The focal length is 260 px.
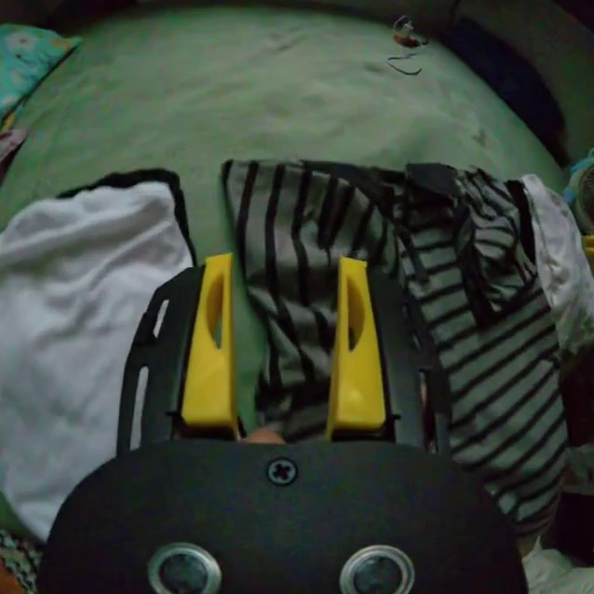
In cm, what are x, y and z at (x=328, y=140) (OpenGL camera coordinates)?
(5.9, 28.4, -41.9)

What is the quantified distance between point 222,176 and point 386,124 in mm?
386

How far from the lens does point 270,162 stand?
0.332 meters

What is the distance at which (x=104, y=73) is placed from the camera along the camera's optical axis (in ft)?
1.255

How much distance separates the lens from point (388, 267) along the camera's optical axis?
33.7 centimetres

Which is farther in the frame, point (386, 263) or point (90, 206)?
point (386, 263)

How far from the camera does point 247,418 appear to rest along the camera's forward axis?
0.925 ft

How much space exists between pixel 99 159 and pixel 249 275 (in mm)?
342

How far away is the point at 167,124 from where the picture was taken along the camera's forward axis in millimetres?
363

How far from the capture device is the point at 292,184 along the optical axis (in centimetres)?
32.7

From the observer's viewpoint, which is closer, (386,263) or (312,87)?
(386,263)

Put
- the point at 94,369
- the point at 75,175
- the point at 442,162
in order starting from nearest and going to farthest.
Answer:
the point at 94,369
the point at 75,175
the point at 442,162

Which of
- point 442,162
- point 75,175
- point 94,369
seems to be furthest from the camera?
point 442,162

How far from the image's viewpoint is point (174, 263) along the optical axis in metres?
0.252

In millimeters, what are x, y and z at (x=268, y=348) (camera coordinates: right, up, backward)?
(-32, -59, -293)

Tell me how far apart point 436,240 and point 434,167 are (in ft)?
0.457

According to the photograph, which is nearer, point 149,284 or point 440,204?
point 149,284

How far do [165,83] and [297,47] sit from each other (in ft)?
1.365

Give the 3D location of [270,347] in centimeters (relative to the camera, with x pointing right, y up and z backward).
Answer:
(-3.0, -5.7, -29.1)

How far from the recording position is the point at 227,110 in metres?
0.397

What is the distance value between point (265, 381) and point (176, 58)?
29.61 inches

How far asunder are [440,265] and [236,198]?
32.0cm

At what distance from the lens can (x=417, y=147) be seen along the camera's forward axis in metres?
0.467
